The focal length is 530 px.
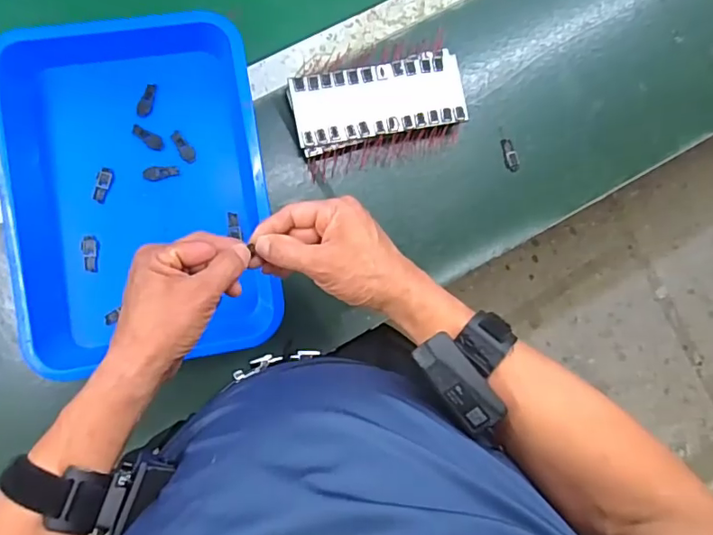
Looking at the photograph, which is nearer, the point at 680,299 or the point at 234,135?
the point at 234,135

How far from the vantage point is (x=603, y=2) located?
2.197 feet

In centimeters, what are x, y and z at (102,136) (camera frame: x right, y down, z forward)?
(-28.4, -14.6, 56.7)

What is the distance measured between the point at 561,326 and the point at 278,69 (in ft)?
3.77

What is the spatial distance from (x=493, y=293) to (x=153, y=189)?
1047 millimetres

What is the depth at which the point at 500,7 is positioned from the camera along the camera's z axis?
648 millimetres

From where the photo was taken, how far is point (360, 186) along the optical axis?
62.4 cm

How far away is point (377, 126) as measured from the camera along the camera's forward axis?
0.59m

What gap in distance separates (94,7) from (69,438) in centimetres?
56.9

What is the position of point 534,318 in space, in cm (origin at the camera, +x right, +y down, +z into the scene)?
(47.9, 13.6, 145.2)

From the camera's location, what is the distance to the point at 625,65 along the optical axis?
2.213 ft

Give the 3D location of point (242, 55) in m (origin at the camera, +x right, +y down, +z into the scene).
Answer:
(-0.125, -0.232, 0.556)

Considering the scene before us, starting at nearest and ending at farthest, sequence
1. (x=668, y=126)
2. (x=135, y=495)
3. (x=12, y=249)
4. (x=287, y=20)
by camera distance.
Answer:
(x=135, y=495), (x=12, y=249), (x=287, y=20), (x=668, y=126)

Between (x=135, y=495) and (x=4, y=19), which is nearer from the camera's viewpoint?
(x=135, y=495)

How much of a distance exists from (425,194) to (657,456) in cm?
36.8

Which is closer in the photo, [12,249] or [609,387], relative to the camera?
[12,249]

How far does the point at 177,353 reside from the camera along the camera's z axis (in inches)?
14.87

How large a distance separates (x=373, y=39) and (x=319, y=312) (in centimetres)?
33.5

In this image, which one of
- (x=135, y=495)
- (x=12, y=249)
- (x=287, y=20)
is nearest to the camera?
(x=135, y=495)

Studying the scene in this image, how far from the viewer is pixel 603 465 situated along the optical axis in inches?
14.14

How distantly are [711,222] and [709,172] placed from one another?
0.14 m

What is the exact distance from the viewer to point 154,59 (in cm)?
56.6

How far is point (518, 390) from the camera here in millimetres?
389
